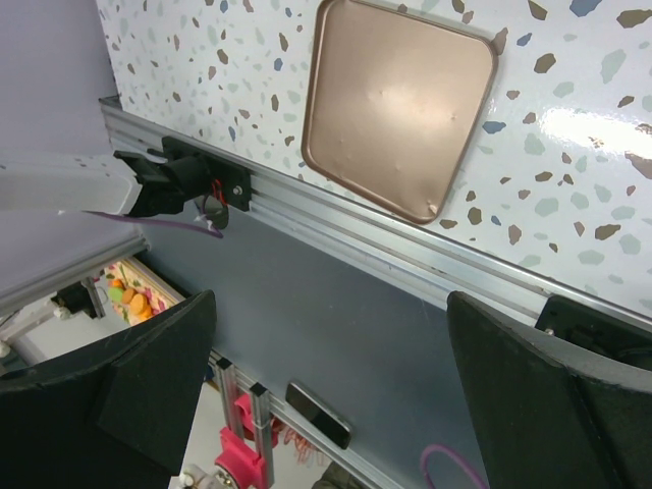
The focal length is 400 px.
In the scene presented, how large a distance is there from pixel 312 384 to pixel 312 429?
14.6cm

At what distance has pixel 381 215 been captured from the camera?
1.528 feet

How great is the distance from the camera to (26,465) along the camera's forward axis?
0.062 meters

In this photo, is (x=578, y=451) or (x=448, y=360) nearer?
(x=578, y=451)

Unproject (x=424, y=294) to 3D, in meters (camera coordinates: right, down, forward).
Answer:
(0.108, 0.053, 0.479)

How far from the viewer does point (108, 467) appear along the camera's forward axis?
79mm

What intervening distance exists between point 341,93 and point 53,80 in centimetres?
55.0

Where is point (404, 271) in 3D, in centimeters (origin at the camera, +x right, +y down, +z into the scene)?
(8.5, 2.5, 48.2)

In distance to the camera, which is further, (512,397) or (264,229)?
(264,229)

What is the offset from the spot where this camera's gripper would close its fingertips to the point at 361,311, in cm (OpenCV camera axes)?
(3.9, 6.6, 40.9)

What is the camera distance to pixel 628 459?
0.199ft

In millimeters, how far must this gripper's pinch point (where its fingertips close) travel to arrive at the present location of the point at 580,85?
280

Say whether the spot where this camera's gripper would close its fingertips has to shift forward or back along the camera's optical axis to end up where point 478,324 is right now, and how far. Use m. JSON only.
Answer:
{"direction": "back", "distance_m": 0.032}

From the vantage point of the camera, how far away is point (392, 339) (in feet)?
1.788

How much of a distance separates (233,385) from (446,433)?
54.3cm

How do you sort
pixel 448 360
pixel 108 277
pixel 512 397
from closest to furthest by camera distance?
pixel 512 397
pixel 448 360
pixel 108 277

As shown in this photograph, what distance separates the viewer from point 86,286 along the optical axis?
144.0 cm

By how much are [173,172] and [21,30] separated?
33.9cm

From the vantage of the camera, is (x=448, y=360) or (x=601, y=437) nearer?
(x=601, y=437)

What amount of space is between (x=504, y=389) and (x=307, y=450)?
926 millimetres

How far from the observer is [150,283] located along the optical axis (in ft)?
2.867

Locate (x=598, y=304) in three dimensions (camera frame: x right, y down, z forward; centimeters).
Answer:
(24.1, 4.9, 36.2)

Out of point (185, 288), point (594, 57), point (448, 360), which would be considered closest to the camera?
point (594, 57)

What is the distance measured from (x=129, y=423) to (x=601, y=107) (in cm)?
35.5

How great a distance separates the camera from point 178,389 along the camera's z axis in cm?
11.4

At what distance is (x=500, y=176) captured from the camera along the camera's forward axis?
36.6 centimetres

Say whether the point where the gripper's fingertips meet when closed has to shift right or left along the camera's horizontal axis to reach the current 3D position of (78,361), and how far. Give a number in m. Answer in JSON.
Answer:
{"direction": "left", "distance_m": 0.052}
